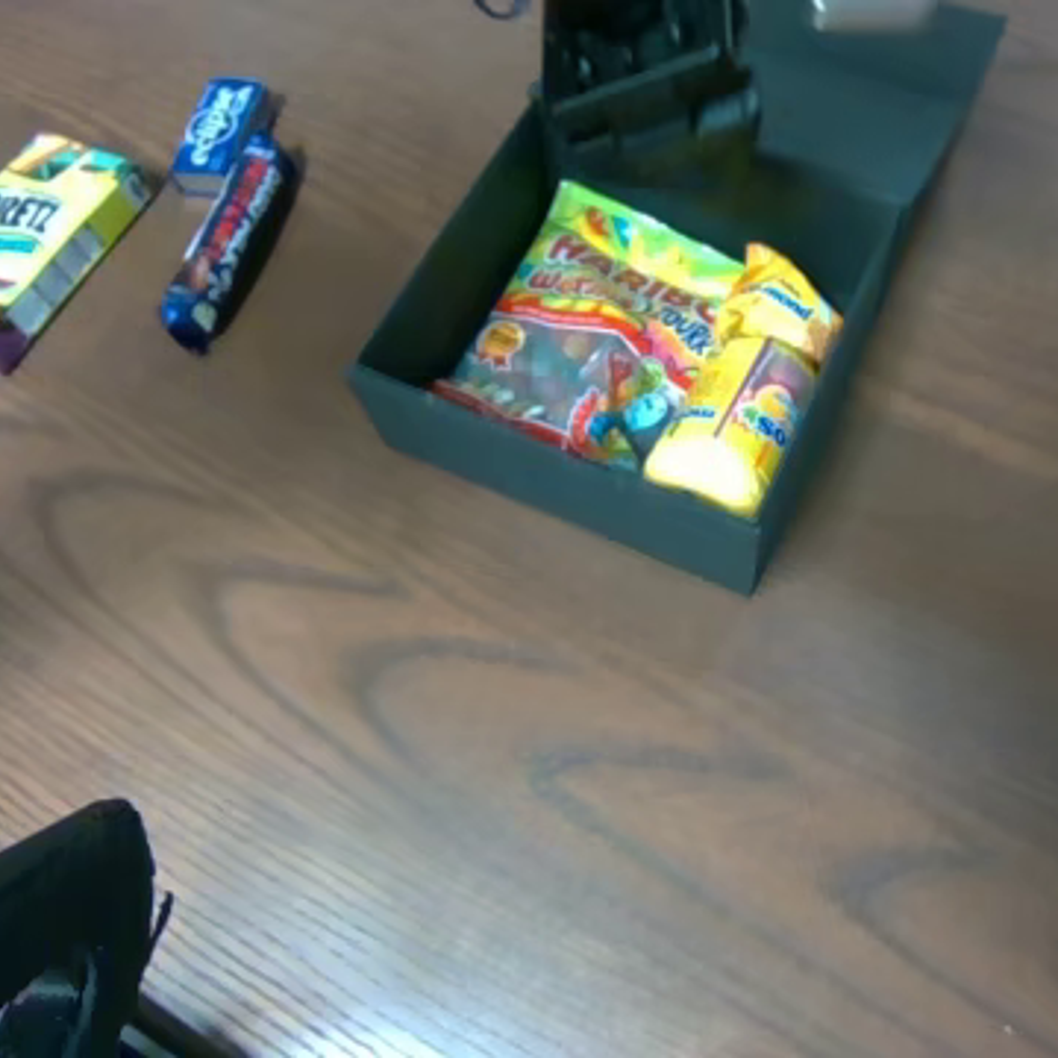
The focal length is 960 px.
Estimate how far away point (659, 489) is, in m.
0.392
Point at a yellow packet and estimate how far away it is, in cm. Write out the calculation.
Location: (715, 456)
Opposite edges: (709, 364), (802, 408)
Size in pixels = √((802 - 709)² + (408 - 364)²) = 103 px
True size ≈ 4.6 cm
Depth = focal length × true size / size in pixels = 960 × 4.6 / 103 = 42.9 cm
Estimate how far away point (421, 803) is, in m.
0.419
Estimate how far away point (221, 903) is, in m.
0.409
